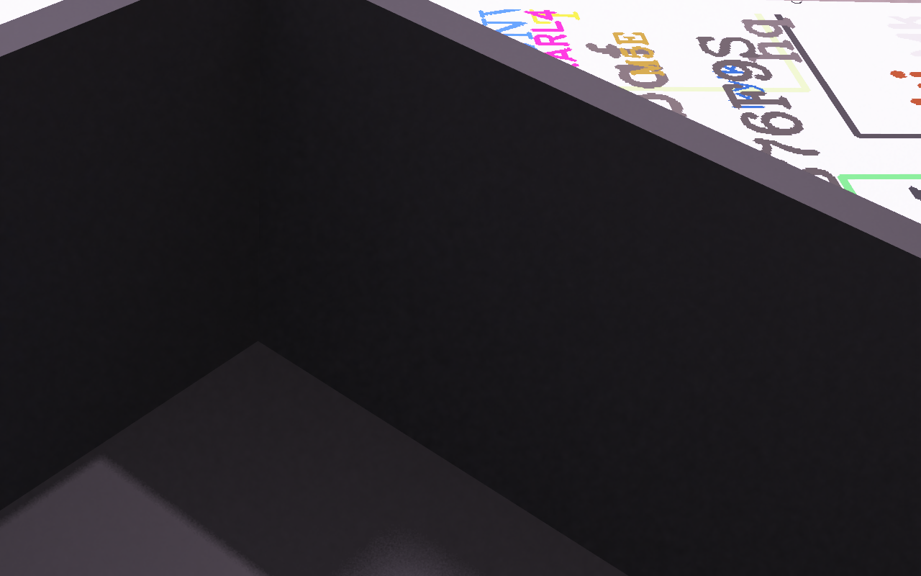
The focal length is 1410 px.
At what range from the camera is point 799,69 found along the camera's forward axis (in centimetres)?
55.6

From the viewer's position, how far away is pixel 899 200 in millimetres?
488

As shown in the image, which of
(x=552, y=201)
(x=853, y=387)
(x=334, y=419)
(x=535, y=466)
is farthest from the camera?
(x=334, y=419)

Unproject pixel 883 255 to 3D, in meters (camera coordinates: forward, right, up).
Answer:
(0.256, 0.077, 0.006)

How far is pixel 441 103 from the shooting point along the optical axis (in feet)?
1.012

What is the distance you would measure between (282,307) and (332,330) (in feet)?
0.060

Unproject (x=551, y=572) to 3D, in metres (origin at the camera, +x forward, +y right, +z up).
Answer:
(0.339, 0.022, -0.068)

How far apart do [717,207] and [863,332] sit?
0.036m

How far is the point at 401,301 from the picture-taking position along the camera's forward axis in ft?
1.139

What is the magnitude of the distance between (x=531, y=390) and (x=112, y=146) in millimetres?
110

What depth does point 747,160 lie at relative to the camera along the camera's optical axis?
27.1 cm

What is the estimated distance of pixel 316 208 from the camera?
0.352 m

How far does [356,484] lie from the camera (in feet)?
1.166

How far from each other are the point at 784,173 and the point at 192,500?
166 millimetres

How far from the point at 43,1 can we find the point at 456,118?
29.2cm

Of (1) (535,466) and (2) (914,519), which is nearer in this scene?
(2) (914,519)

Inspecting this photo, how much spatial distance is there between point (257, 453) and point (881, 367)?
16.3 centimetres

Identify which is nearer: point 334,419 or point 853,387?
point 853,387

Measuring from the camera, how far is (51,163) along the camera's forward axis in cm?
29.9

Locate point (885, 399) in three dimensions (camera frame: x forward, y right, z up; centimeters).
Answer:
(27.0, 8.1, -2.1)

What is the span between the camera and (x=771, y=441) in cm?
29.3

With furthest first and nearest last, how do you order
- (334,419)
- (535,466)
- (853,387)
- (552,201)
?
(334,419), (535,466), (552,201), (853,387)

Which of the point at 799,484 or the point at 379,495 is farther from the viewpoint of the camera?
the point at 379,495
